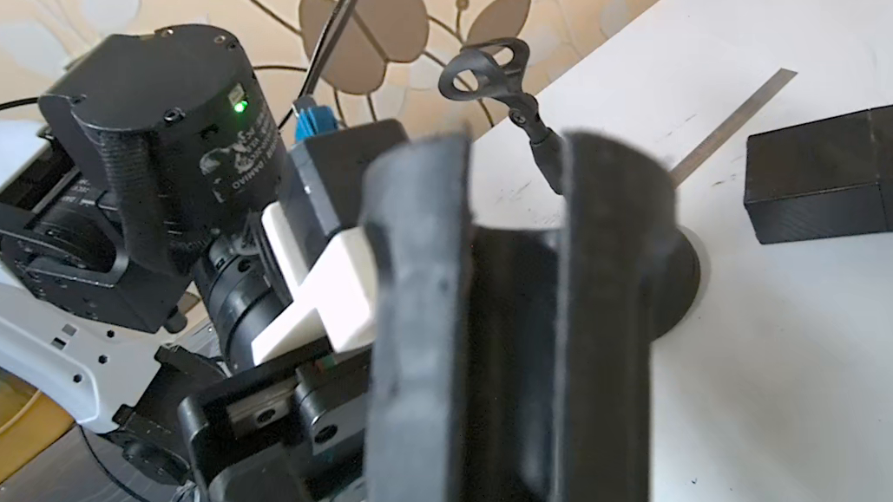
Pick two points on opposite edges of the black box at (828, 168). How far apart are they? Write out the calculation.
Actual size ≈ 7.8 cm
Edges: (823, 119), (835, 236)
Apparent size = √((835 - 823)² + (236 - 119)²) = 118 px
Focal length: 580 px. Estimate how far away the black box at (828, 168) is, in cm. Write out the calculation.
Distance = focal length × actual size / apparent size = 580 × 7.8 / 118 = 38.3 cm
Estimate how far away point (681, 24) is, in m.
0.680
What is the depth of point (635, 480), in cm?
6.5
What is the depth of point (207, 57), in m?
0.222
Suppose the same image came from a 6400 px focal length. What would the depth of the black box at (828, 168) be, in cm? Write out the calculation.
Distance = focal length × actual size / apparent size = 6400 × 7.8 / 118 = 423.1 cm
